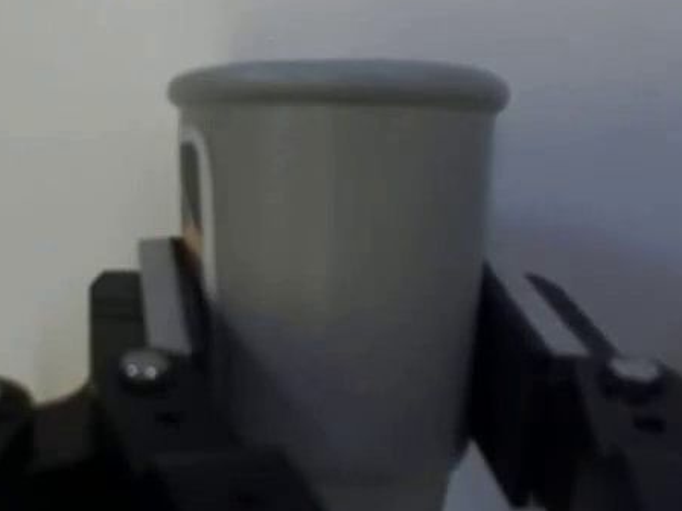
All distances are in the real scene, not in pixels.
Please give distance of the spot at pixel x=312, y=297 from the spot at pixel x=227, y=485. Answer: In the real scene, the spot at pixel x=312, y=297 and the spot at pixel x=227, y=485 are separated by 5 cm, point to point.
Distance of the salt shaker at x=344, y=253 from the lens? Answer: The salt shaker at x=344, y=253 has a depth from the camera of 15 cm.
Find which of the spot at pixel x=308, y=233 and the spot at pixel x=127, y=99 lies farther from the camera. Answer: In terms of distance to the camera, between the spot at pixel x=308, y=233 and the spot at pixel x=127, y=99 the larger belongs to the spot at pixel x=127, y=99.
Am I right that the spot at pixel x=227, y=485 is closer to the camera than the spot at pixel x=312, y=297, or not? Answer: Yes.
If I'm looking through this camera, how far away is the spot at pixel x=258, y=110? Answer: The spot at pixel x=258, y=110 has a depth from the camera of 15 cm.
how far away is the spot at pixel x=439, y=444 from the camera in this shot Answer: The distance from the camera to the spot at pixel x=439, y=444 is 16 cm.
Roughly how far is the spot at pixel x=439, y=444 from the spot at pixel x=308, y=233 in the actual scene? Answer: A straight line from the spot at pixel x=439, y=444 to the spot at pixel x=308, y=233 would be 4 cm long.
